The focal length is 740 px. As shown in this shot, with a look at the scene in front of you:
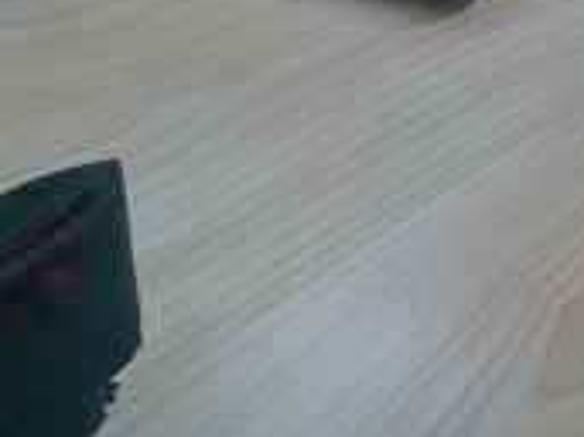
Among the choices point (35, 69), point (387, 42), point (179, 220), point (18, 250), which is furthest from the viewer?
point (387, 42)

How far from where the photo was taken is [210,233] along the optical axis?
181mm

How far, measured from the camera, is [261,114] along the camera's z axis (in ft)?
0.714

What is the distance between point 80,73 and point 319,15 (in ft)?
0.274

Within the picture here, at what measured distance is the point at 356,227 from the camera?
0.184 metres

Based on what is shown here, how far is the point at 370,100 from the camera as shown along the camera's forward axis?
8.82 inches

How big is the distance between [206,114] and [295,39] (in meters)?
0.052

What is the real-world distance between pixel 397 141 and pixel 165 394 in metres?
0.098

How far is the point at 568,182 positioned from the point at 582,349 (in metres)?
0.059

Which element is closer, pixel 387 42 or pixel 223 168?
pixel 223 168

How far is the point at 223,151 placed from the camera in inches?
8.06

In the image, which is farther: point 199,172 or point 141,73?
point 141,73

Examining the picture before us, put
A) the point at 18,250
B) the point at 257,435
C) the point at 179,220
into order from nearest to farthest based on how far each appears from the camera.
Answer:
the point at 18,250 → the point at 257,435 → the point at 179,220

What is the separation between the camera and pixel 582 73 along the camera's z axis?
9.47 inches

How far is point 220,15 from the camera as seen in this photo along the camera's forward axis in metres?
0.260

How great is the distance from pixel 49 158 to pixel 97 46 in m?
0.057

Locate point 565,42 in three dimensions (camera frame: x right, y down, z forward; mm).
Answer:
(99, -64, 256)

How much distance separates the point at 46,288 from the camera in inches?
2.92

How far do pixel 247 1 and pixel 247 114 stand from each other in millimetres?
71

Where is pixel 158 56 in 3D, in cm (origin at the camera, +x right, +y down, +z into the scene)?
(-4.1, -5.1, 24.0)

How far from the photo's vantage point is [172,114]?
216mm

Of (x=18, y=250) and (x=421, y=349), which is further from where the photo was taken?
(x=421, y=349)

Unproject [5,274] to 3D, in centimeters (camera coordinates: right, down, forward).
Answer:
(-2.4, 0.5, 6.9)
